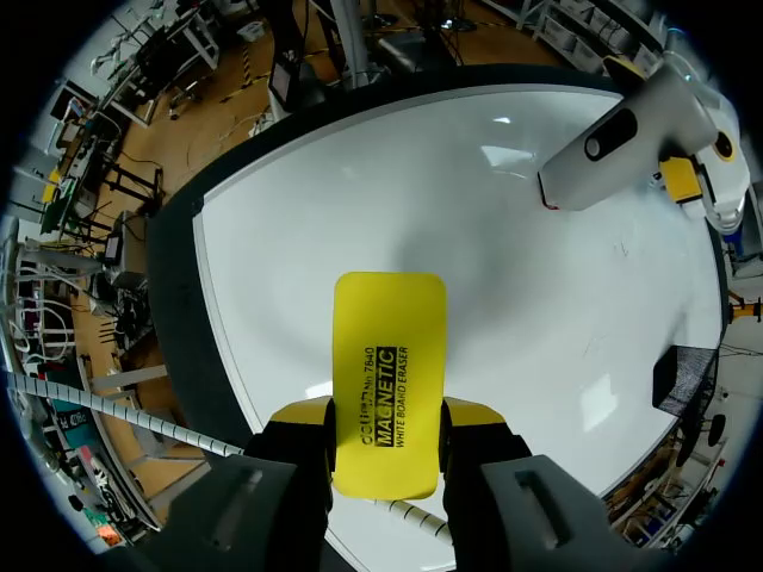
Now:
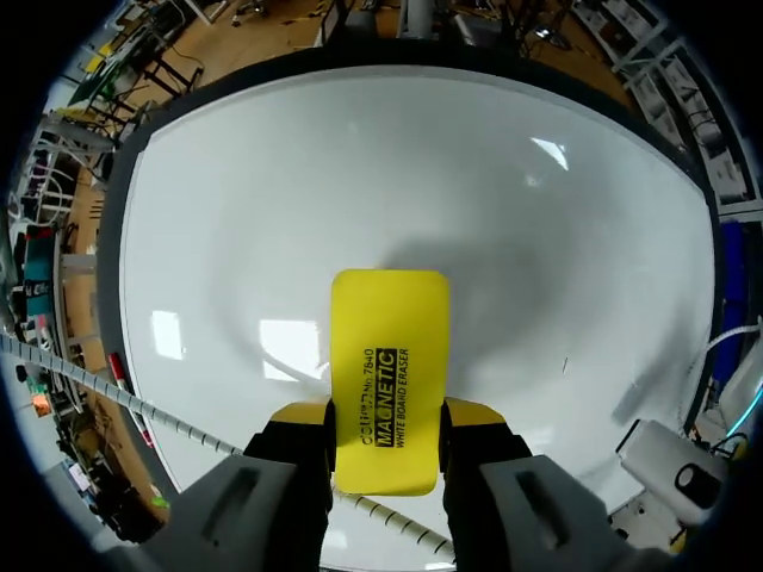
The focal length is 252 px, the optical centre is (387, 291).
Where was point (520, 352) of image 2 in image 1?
[598, 247]
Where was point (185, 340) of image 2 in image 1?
hidden
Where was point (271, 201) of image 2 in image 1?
[414, 205]
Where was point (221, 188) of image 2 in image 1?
[352, 210]
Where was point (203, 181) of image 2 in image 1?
[323, 210]
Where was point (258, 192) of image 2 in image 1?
[397, 202]
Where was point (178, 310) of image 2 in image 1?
hidden
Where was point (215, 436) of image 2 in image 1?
hidden
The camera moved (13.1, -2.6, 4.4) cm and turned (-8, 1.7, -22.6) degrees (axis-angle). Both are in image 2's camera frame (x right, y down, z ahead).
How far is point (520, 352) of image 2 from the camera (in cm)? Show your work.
Match in image 1: (598, 247)
Lens distortion: too large to triangulate
Depth ≈ 15.2 cm
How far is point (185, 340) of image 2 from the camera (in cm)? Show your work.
Match in image 1: hidden, so can't triangulate
Depth ≈ 16.4 cm
